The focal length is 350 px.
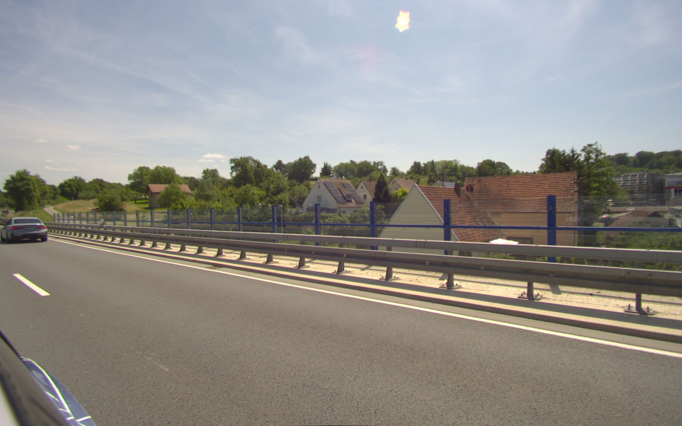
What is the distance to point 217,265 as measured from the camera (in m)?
10.3

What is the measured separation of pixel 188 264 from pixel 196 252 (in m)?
1.82

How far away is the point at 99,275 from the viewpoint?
8.93 meters

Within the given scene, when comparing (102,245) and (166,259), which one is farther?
(102,245)

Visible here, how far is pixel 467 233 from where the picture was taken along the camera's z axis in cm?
3448

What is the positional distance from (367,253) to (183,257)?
23.9 feet

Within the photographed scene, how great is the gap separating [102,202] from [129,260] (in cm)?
7535

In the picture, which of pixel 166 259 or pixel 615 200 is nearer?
pixel 166 259

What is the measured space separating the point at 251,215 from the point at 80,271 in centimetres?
4382

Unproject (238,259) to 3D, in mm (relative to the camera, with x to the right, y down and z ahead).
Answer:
(-2906, 1386, 10640)

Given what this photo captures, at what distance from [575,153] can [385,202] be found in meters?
32.7

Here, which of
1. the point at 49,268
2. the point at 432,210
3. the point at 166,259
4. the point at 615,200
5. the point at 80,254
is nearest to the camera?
the point at 49,268

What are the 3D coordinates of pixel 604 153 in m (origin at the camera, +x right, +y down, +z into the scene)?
(51.24, -10.83, 67.55)

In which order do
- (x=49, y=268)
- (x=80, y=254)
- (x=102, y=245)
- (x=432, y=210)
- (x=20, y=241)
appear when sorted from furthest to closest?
(x=432, y=210) → (x=20, y=241) → (x=102, y=245) → (x=80, y=254) → (x=49, y=268)

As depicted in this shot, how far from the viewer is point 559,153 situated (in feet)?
194

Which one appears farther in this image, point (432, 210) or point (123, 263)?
point (432, 210)

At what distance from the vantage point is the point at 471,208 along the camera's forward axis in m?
41.1

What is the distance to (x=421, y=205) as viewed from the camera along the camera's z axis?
3369cm

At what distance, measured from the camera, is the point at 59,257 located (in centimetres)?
1308

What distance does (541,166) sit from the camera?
61.0 meters

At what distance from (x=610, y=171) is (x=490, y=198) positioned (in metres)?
31.2

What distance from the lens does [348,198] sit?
67.5 metres

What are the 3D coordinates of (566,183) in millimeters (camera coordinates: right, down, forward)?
(31945, -3811, 49125)
